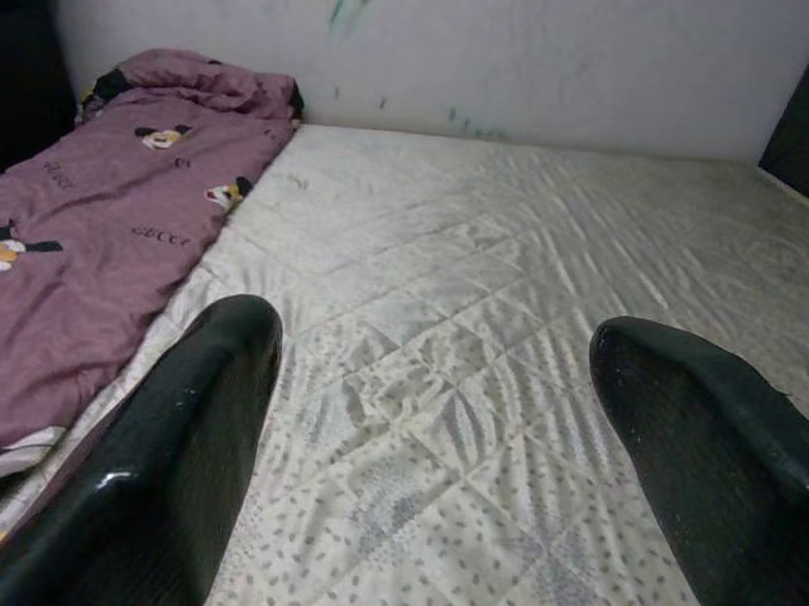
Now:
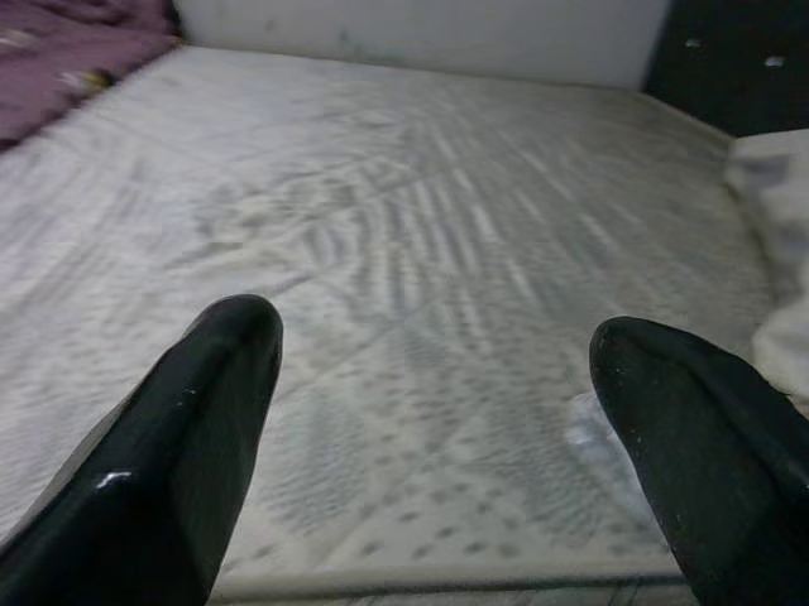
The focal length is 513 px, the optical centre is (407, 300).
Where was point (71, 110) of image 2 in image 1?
[220, 231]
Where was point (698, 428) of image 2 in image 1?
on the gripper
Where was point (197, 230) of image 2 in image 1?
[350, 404]
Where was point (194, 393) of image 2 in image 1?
on the gripper
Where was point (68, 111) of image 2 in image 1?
[219, 234]
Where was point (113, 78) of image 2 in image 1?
[250, 185]
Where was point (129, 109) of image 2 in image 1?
[268, 225]
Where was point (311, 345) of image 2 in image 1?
[469, 573]
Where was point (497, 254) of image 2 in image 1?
hidden
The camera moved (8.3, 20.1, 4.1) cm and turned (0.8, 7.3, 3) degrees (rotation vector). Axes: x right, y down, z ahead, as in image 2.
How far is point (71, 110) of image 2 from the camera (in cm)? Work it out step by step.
Match in image 1: (220, 231)
Lens distortion: small
Without the rotation = (220, 231) rotated by (-0.8, -7.3, -3) degrees = (139, 247)
Shift in y = 247 − 110 = 137 px
Pixels from centre = 247 − 300 = -53 px
Depth = (focal length × move down − pixels from centre × move ahead) / shift = (513 × 20.1 − (-53) × 4.1) / 137 = (10311.3 − (-217.3)) / 137 = 10528.6 / 137 = 76.9 cm
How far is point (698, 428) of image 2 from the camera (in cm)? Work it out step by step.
Match in image 1: it moves with the camera, so can't triangulate
Depth by eye ≈ 7.0 cm
